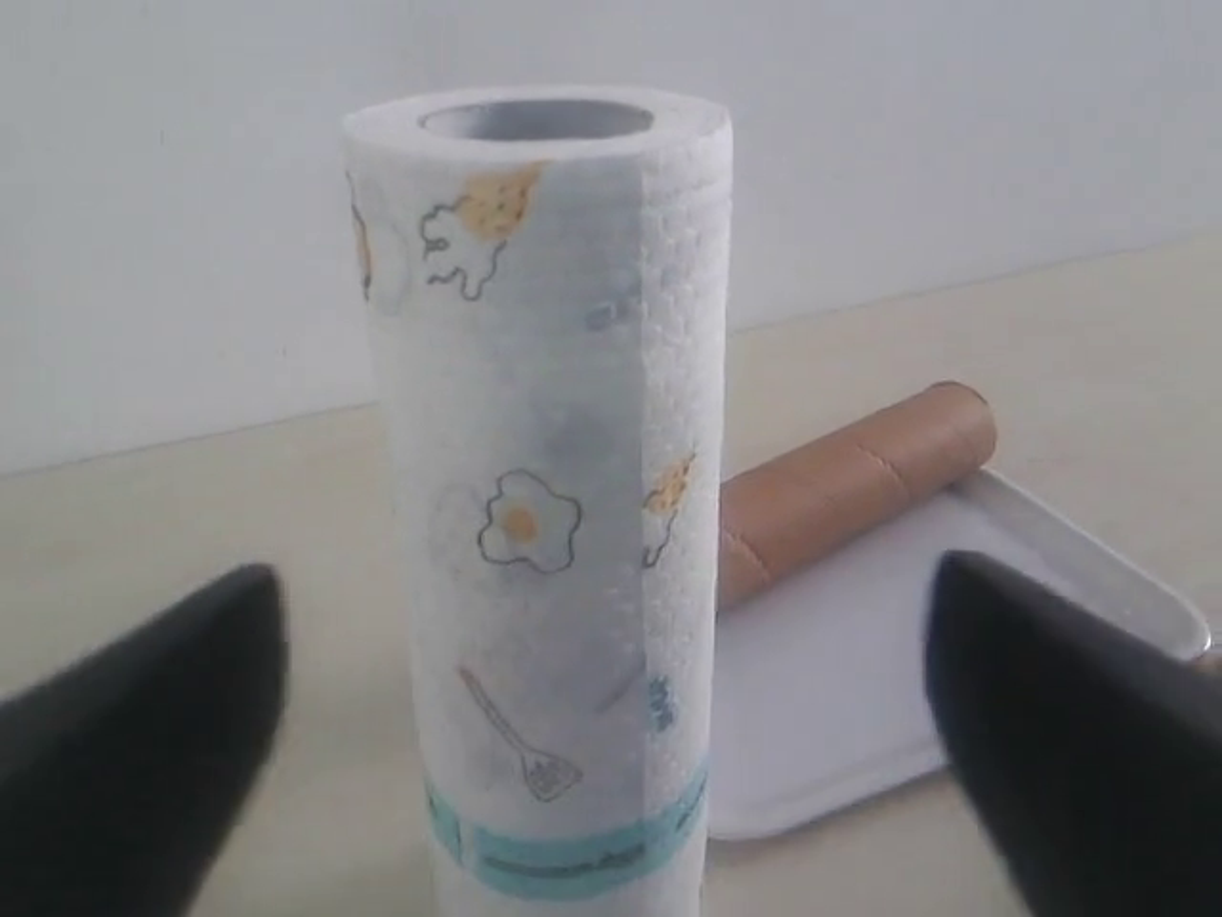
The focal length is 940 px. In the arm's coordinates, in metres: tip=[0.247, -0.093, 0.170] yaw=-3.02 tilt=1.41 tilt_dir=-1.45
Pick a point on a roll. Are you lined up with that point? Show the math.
Roll: at (541, 228)
Going straight down, the gripper lands: below the image
Gap right in the image: about -0.013 m
Gap up in the image: about 0.073 m
Image right, in the arm's axes = (cos(yaw), sin(yaw)) = (cos(-3.02), sin(-3.02)) = (-0.993, -0.121)
Image up, in the arm's axes = (-sin(yaw), cos(yaw)) = (0.121, -0.993)
Move = gap right * image right + gap up * image up = -0.013 * (-0.993, -0.121) + 0.073 * (0.121, -0.993) = (0.022, -0.071) m
Goal = tip + move = (0.247, -0.093) + (0.022, -0.071) = (0.269, -0.164) m
Distance to move = sqrt(0.022^2 + (-0.071)^2) = 0.074 m
Lined up (within 0.02 m)? 0.074 >= 0.02, so no
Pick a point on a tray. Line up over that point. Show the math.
Tray: at (821, 717)
Going straight down, the gripper lands: below the image
Gap right in the image: about 0.082 m
Gap up in the image: about 0.174 m
Image right, in the arm's axes = (cos(yaw), sin(yaw)) = (cos(-3.02), sin(-3.02)) = (-0.993, -0.121)
Image up, in the arm's axes = (-sin(yaw), cos(yaw)) = (0.121, -0.993)
Move = gap right * image right + gap up * image up = 0.082 * (-0.993, -0.121) + 0.174 * (0.121, -0.993) = (-0.060, -0.183) m
Goal = tip + move = (0.247, -0.093) + (-0.060, -0.183) = (0.187, -0.276) m
Distance to move = sqrt((-0.060)^2 + (-0.183)^2) = 0.193 m
Lined up before the move (within 0.02 m)? 0.193 >= 0.02, so no
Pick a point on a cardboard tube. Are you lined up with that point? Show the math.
Cardboard tube: at (808, 501)
Going straight down, the gripper lands: below the image
Gap right in the image: about 0.092 m
Gap up in the image: about 0.275 m
Image right, in the arm's axes = (cos(yaw), sin(yaw)) = (cos(-3.02), sin(-3.02)) = (-0.993, -0.121)
Image up, in the arm's axes = (-sin(yaw), cos(yaw)) = (0.121, -0.993)
Move = gap right * image right + gap up * image up = 0.092 * (-0.993, -0.121) + 0.275 * (0.121, -0.993) = (-0.058, -0.284) m
Goal = tip + move = (0.247, -0.093) + (-0.058, -0.284) = (0.189, -0.377) m
Distance to move = sqrt((-0.058)^2 + (-0.284)^2) = 0.290 m
Lined up (within 0.02 m)? 0.290 >= 0.02, so no
